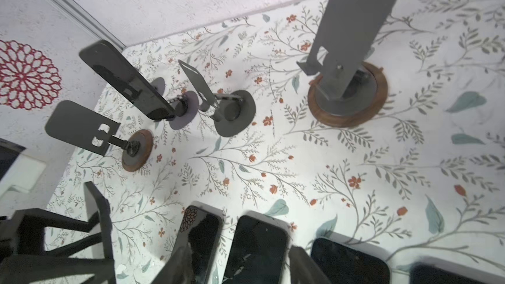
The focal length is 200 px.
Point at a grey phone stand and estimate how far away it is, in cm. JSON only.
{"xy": [76, 124], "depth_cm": 36.0}
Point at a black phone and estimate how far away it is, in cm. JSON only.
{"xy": [103, 57], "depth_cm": 27.3}
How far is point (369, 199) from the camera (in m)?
0.213
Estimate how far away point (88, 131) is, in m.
0.371
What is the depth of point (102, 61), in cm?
27.8
